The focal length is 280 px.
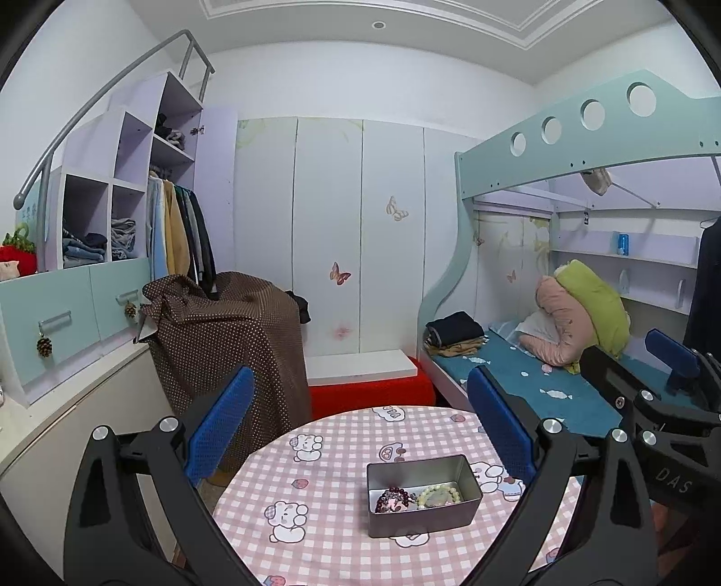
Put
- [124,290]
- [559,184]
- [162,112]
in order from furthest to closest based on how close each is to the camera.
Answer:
[559,184], [162,112], [124,290]

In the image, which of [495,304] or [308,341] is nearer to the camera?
[308,341]

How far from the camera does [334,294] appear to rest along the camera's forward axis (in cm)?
161.2

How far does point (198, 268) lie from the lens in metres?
1.192

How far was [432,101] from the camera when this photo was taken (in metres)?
1.518

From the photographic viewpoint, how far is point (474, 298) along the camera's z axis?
1.751m

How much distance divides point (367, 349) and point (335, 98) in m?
1.602

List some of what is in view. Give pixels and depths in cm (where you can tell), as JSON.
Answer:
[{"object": "pink checked cloth", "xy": [316, 496], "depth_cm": 32.9}, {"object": "pale green bead bracelet", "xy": [440, 495]}, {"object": "dark red bead bracelet", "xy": [393, 499]}]

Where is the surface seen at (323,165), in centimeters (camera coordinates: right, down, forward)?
(-21.5, -72.0, 147.9)

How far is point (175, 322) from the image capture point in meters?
0.790

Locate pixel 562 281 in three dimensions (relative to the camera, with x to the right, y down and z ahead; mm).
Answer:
(1150, -48, 1274)

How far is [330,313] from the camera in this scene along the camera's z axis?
1626 mm

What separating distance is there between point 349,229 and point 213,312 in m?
0.950

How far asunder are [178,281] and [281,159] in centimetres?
90.4

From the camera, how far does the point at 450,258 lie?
168.6cm

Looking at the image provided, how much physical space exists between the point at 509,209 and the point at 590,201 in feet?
2.129

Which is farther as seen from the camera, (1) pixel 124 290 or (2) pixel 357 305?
(2) pixel 357 305

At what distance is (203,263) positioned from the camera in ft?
4.056
